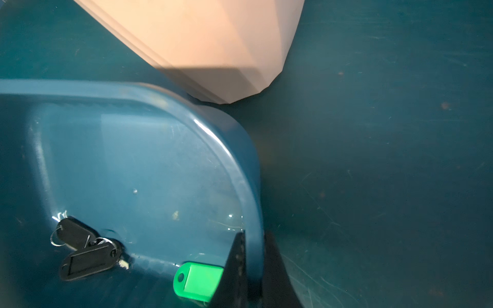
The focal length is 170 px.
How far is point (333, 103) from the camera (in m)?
0.186
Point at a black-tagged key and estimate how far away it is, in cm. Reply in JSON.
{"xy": [76, 234], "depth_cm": 16.3}
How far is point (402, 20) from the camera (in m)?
0.205
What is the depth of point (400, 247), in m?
0.140
